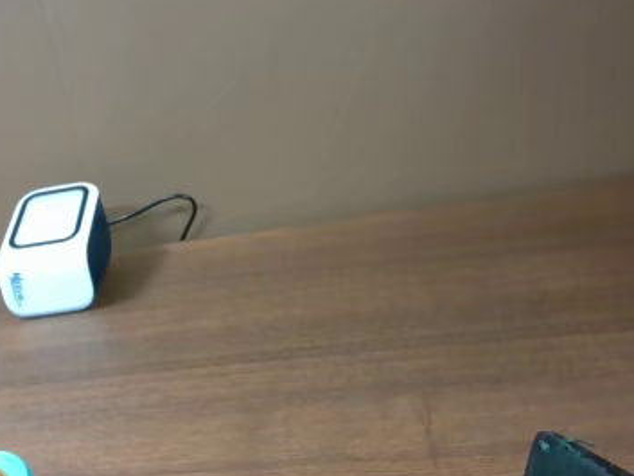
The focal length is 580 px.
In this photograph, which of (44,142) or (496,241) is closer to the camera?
(496,241)

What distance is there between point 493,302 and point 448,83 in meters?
0.241

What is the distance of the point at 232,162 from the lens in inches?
24.19

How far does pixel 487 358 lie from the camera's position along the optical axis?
399 mm

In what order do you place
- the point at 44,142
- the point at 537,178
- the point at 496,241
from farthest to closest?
1. the point at 537,178
2. the point at 44,142
3. the point at 496,241

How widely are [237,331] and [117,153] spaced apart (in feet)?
0.864

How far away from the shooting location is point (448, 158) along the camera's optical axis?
625 mm

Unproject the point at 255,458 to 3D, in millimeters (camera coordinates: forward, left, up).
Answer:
(338, 36, -130)

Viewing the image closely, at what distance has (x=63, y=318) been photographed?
512mm

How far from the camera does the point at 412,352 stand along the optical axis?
0.413 m

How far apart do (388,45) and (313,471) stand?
40.7 cm

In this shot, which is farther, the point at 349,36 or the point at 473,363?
the point at 349,36

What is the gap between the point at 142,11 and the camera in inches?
21.48

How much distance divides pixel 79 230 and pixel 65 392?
16.7cm

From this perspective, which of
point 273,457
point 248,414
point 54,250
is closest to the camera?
point 273,457

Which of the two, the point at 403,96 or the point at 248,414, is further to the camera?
the point at 403,96

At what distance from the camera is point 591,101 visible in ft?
1.996

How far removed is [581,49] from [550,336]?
0.314 meters

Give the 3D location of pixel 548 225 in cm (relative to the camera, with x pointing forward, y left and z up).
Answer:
(55.8, -20.8, 1.1)

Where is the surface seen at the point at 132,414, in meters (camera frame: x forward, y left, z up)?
(0.384, 0.127, -0.120)

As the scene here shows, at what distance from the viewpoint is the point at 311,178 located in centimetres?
62.6

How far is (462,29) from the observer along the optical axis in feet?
1.876

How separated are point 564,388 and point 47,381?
0.360 metres
